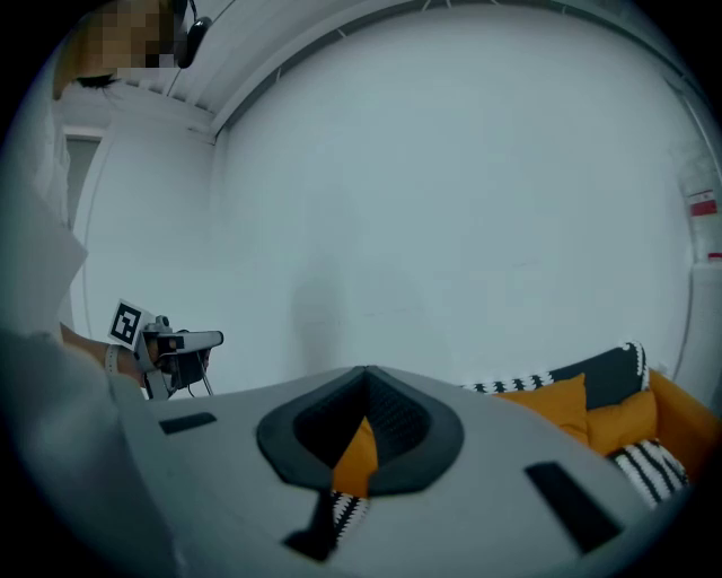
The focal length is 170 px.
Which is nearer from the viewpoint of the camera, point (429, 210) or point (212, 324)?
point (429, 210)

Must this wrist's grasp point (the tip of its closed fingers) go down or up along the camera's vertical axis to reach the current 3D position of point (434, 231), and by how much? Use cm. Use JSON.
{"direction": "up", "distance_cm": 21.1}

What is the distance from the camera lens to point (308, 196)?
65.6cm

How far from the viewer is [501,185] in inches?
14.78

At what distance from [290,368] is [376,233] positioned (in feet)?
2.556

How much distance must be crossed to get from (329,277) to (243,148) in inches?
48.41

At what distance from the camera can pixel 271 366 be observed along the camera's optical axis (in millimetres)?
865

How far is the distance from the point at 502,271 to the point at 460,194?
252 mm

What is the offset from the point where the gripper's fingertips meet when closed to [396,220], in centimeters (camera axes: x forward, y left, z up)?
(41.4, -10.8, 25.9)

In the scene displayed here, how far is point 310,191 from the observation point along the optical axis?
65.0cm

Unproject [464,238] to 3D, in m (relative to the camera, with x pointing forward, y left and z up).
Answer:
(0.442, -0.285, 0.133)

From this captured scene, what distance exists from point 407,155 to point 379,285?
1.479ft

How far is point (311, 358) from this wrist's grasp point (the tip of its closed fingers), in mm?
716

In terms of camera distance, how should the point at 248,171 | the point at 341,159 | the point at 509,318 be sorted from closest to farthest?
the point at 509,318 → the point at 341,159 → the point at 248,171

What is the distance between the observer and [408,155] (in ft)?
1.572

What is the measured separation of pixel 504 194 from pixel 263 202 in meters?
1.039

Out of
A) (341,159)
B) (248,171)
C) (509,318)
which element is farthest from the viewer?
(248,171)

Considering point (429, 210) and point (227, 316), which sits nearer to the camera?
point (429, 210)

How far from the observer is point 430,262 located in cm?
48.9

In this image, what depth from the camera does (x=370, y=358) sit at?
59.8 centimetres

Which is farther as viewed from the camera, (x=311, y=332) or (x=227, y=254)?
(x=227, y=254)

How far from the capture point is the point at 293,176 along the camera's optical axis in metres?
0.686

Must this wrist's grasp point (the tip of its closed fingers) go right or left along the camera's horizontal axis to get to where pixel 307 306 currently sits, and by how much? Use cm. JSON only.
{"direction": "left", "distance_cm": 23.7}

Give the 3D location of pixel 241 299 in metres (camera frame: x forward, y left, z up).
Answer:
(0.919, 0.758, -0.090)

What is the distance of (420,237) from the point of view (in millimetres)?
495

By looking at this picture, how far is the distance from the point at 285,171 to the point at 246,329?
0.940 metres

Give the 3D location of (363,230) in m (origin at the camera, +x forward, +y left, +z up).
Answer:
(0.569, 0.004, 0.186)
